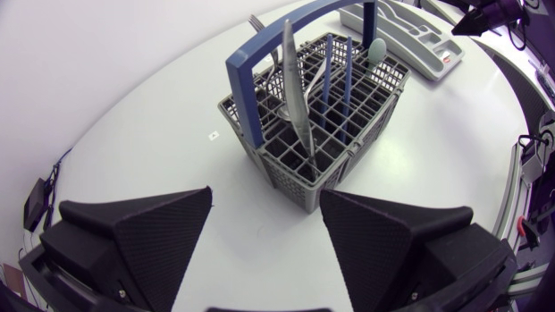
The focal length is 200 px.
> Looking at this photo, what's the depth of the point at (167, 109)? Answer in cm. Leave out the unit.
41.3
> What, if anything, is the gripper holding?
The gripper is not holding anything.
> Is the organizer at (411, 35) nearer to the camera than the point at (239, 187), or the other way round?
point at (239, 187)
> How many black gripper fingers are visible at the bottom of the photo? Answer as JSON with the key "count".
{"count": 2}
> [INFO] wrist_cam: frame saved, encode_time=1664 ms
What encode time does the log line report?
1664 ms
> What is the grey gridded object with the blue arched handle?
It is a cutlery basket, like those used in a dishwasher.
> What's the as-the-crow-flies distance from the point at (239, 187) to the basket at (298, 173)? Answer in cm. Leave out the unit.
15.4
